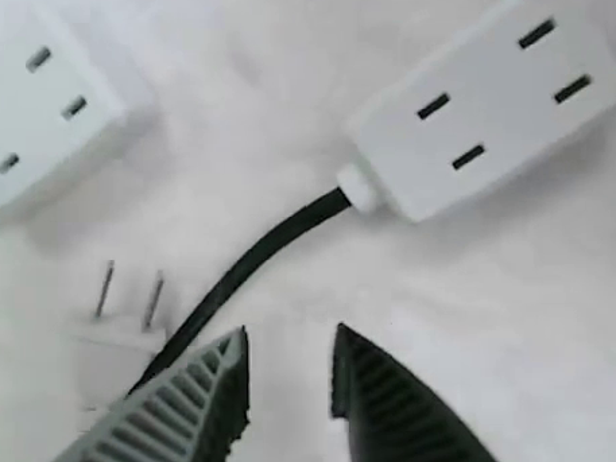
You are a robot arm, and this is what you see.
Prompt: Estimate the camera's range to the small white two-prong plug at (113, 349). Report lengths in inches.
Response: about 5.6 in

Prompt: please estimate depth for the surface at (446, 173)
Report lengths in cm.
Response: about 12.3 cm

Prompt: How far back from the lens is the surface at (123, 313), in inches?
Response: about 5.9 in

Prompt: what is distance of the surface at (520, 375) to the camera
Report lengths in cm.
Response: about 14.6 cm

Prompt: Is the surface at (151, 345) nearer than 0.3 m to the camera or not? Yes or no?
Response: yes

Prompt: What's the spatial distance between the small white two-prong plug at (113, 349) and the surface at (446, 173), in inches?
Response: about 3.3 in

